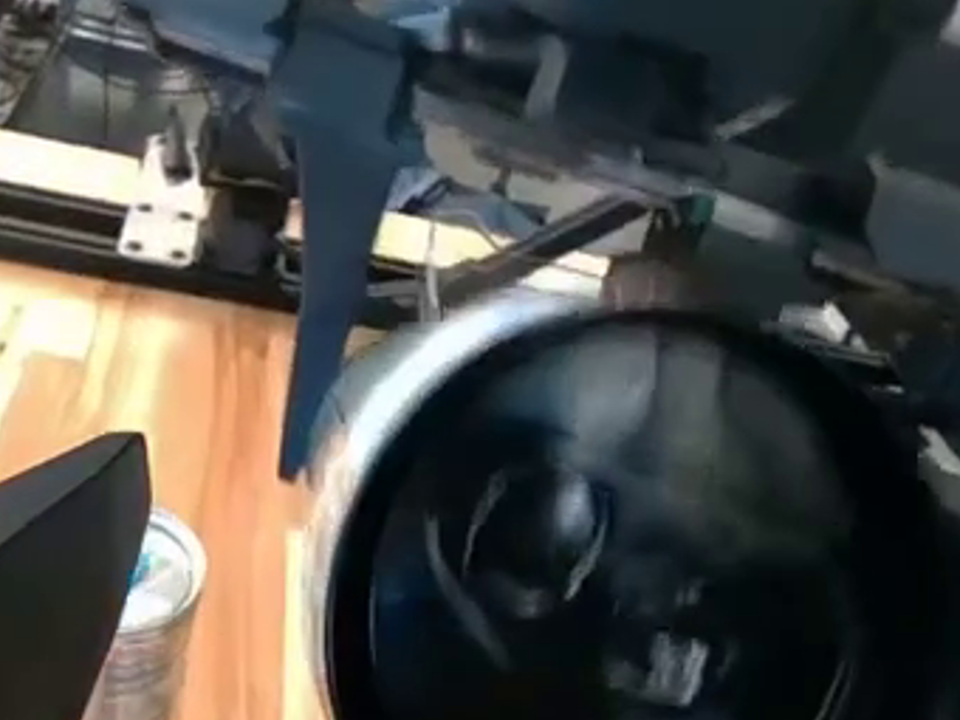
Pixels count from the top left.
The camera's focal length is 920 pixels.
**Hand frame: the can at (x=145, y=667)'s up/down offset from the tool axis?
(1) up by 6 inches
(2) down by 6 inches**
2

**would 12 inches of forward travel leave the gripper short of the can at (x=145, y=667)
(1) Yes
(2) No**
2

**Should the end effector go left or right so it's aligned with the can at (x=145, y=667)?
(1) right
(2) left**
2

